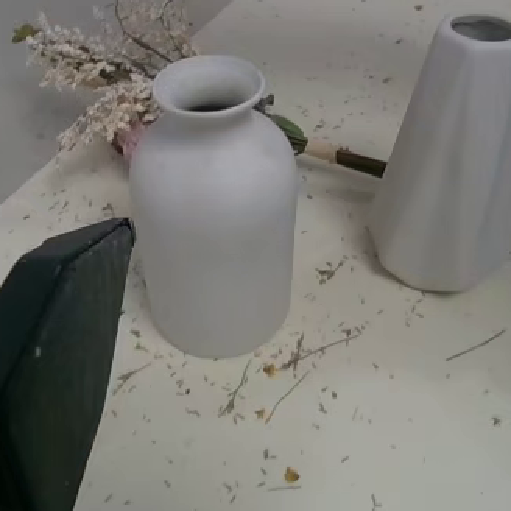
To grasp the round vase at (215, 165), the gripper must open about 68 mm.
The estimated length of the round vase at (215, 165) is 139 mm.
